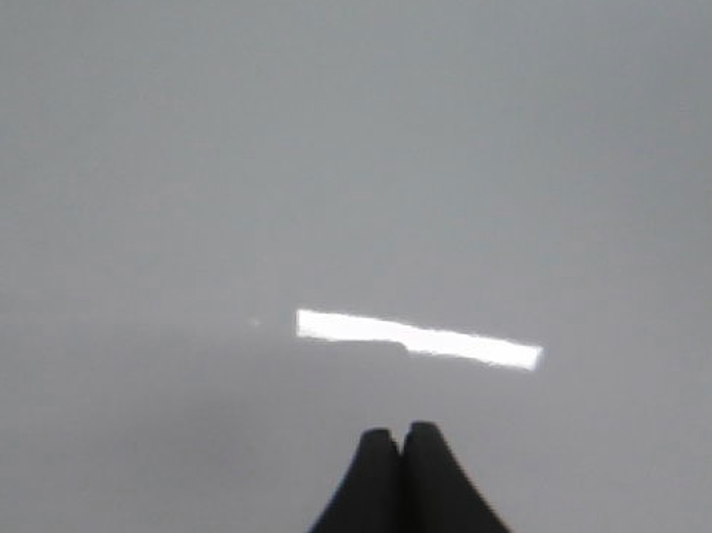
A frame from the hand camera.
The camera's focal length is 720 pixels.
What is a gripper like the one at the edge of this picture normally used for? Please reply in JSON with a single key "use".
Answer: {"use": "grasping and holding objects"}
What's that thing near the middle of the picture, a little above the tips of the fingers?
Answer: It is a bright white, slightly slanted strip that looks like a patch of light or a gap in the grey area.
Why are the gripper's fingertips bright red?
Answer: They aren't red; they're black.
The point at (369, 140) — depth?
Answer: 25.4 centimetres.
